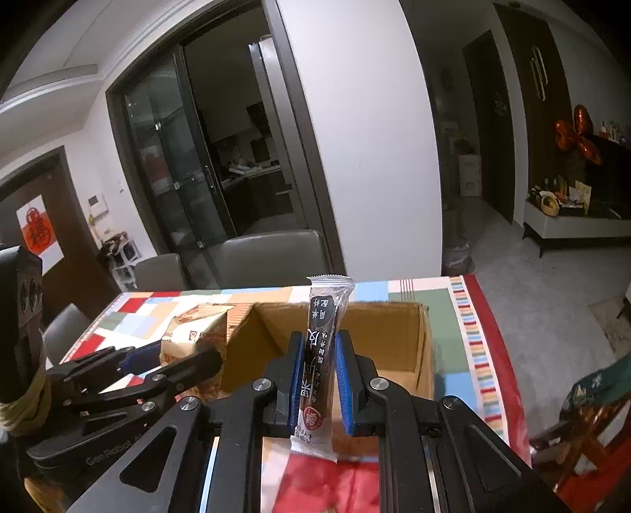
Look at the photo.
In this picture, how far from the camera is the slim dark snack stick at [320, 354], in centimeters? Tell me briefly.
Somewhere near 11.2 centimetres.
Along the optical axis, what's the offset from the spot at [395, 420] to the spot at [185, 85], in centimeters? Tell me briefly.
Roughly 98.6 centimetres.
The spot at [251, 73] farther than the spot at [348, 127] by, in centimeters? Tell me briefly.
Approximately 143.9 centimetres.
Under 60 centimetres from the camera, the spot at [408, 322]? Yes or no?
Yes
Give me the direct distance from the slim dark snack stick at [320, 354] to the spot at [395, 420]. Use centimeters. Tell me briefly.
Around 5.8 centimetres.
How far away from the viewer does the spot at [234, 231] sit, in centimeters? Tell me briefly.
Depth: 161.3 centimetres.
